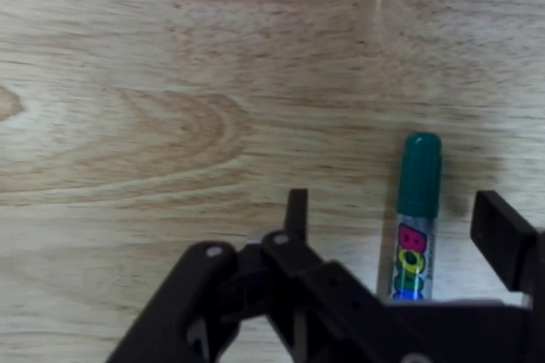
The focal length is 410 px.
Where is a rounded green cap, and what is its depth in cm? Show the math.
Location: (419, 186)
Opposite edges: (416, 216), (424, 132)
Size in the image = √((424 - 416)² + (216 - 132)²) = 84 px
Actual size ≈ 3.4 cm
Depth = focal length × actual size / size in the image = 410 × 3.4 / 84 = 16.6 cm
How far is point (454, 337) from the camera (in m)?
0.086
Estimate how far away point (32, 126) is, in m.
0.174
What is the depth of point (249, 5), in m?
0.173
